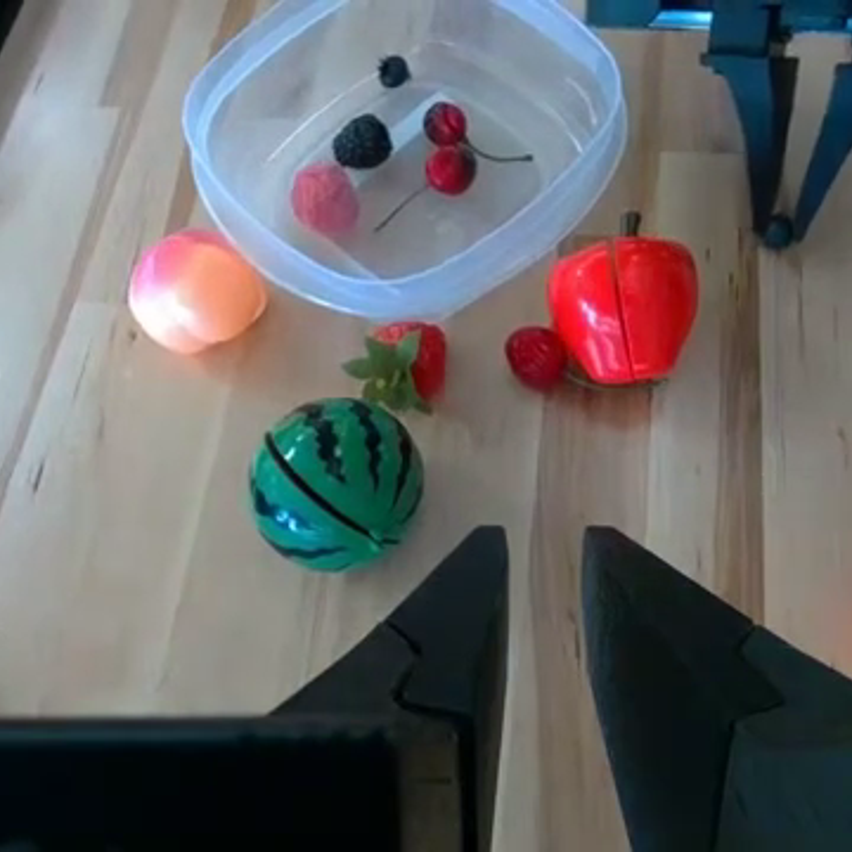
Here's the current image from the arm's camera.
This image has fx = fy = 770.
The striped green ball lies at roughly 9.9 inches from the camera.
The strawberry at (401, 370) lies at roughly 11.9 inches from the camera.
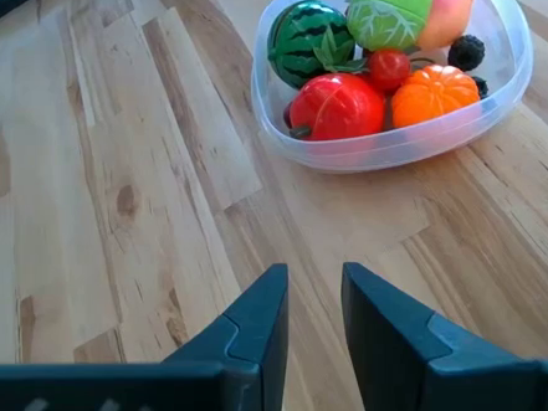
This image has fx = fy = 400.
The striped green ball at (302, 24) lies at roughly 11.1 inches from the camera.
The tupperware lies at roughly 9.9 inches from the camera.
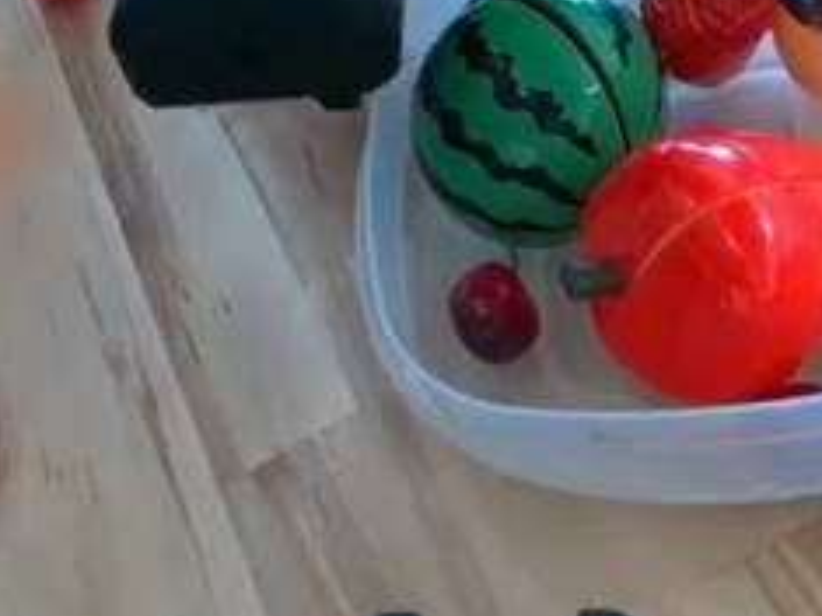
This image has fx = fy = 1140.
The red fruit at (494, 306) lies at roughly 11.3 inches from the camera.
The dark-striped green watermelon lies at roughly 10.7 inches from the camera.
